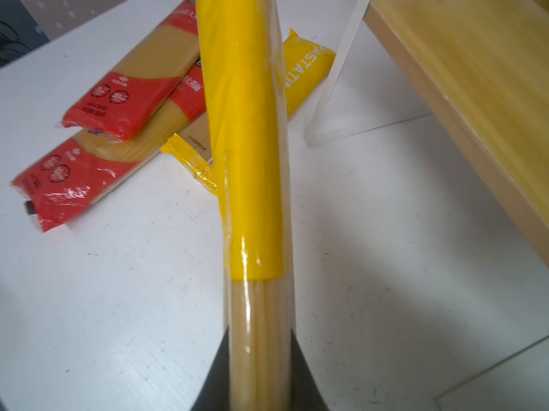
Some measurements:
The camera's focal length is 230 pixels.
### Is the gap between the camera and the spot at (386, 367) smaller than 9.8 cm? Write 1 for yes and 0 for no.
0

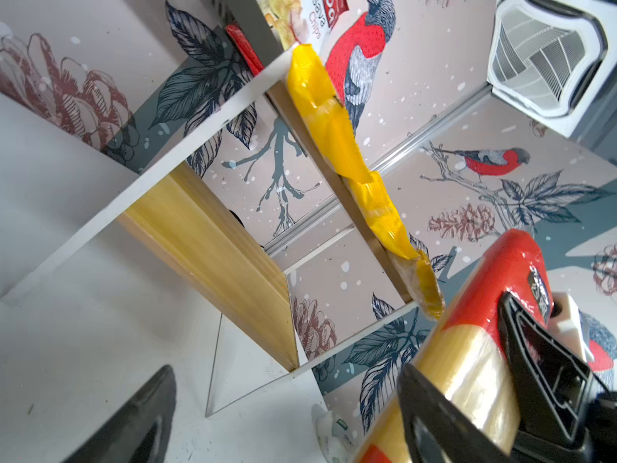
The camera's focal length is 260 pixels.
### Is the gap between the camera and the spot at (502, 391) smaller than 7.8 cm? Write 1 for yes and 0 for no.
0

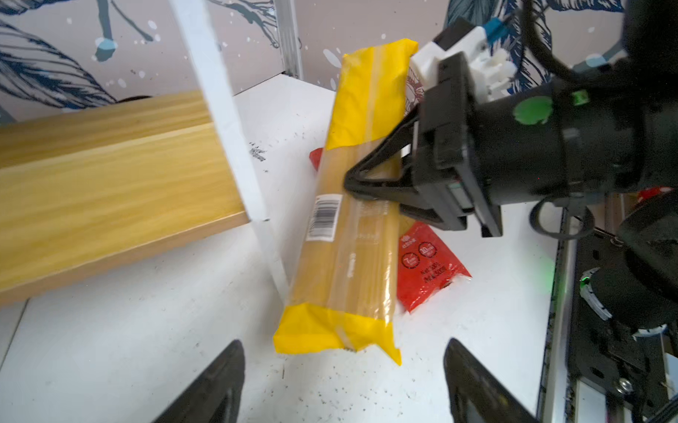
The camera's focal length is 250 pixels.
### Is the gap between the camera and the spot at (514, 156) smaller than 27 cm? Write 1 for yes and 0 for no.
1

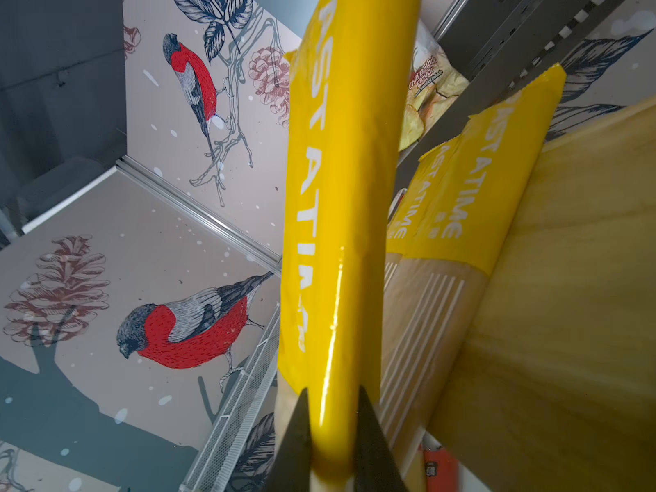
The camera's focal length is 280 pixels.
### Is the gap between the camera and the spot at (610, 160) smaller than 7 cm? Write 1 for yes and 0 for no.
0

